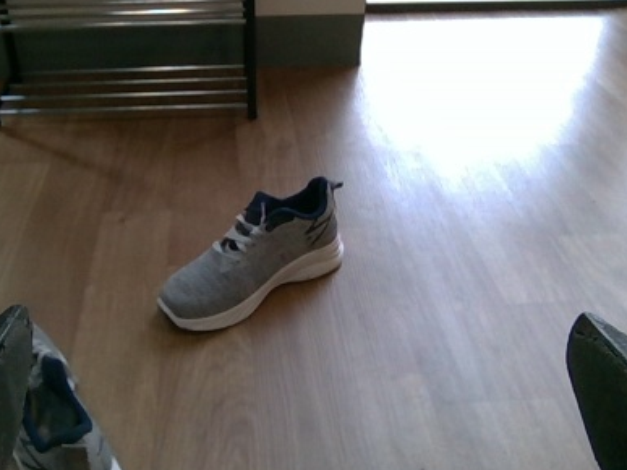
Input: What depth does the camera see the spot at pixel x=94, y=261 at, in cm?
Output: 85.8 centimetres
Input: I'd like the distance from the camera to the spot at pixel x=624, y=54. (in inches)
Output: 61.3 inches
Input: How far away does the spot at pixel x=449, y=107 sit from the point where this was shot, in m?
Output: 1.288 metres
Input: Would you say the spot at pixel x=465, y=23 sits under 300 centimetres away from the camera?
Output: yes
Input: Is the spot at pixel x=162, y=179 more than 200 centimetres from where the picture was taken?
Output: no
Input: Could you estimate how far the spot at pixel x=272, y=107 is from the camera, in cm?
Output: 124.6 centimetres
